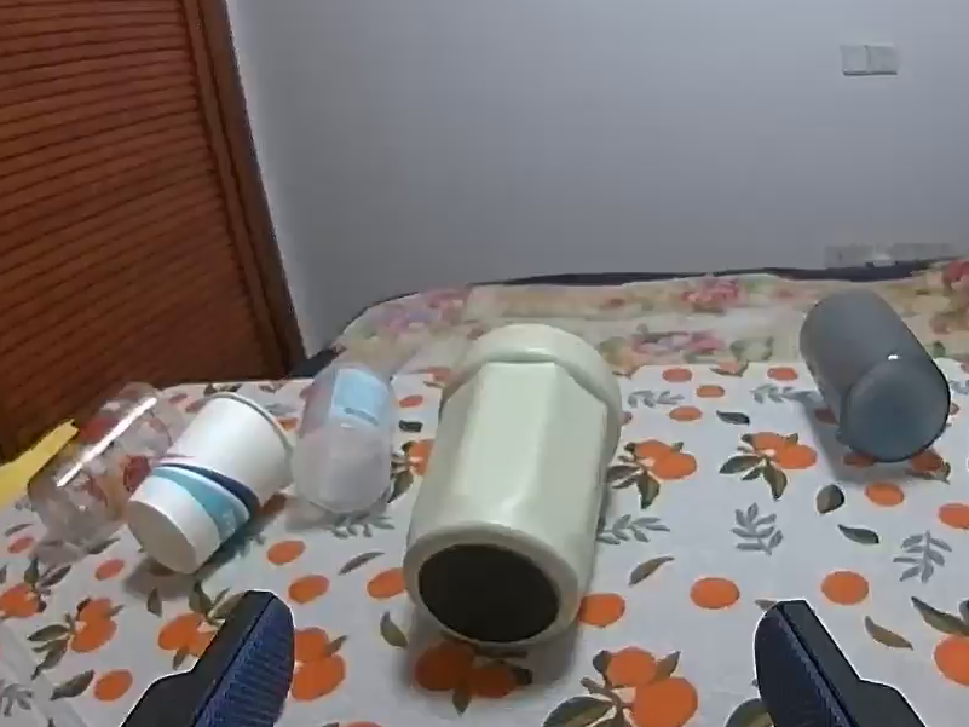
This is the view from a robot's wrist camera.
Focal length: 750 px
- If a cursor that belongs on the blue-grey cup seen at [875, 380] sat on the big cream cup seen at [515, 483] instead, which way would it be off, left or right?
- left
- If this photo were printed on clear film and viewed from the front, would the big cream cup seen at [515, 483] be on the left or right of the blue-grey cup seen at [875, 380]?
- left
